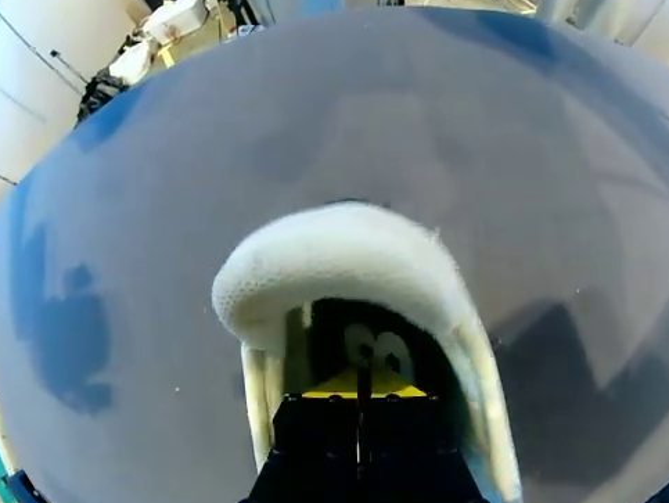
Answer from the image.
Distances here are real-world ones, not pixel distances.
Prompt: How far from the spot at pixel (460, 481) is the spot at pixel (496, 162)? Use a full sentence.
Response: Measured point to point, the spot at pixel (496, 162) and the spot at pixel (460, 481) are 0.176m apart.

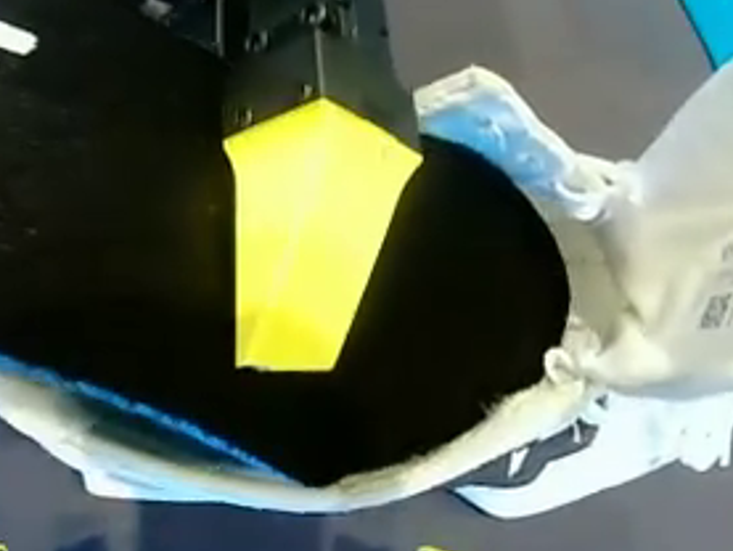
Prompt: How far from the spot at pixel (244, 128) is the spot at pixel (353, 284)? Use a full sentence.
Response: Measured point to point, the spot at pixel (353, 284) and the spot at pixel (244, 128) are 0.029m apart.

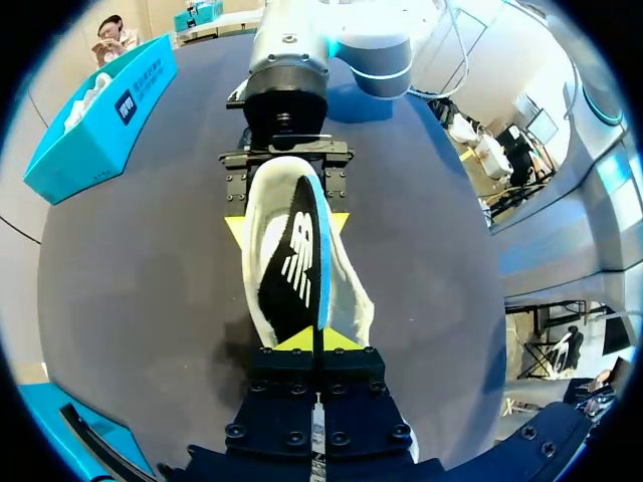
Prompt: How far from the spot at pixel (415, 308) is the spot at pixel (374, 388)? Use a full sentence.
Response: Measured point to point, the spot at pixel (374, 388) and the spot at pixel (415, 308) are 0.200m apart.

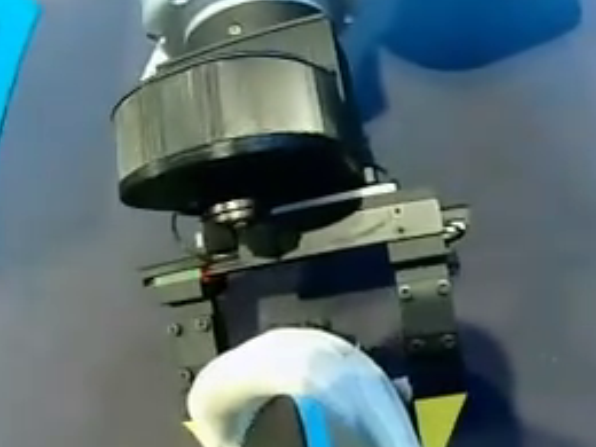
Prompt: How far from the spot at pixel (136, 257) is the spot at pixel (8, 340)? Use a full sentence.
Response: Measured point to point, the spot at pixel (8, 340) and the spot at pixel (136, 257) are 0.123m apart.

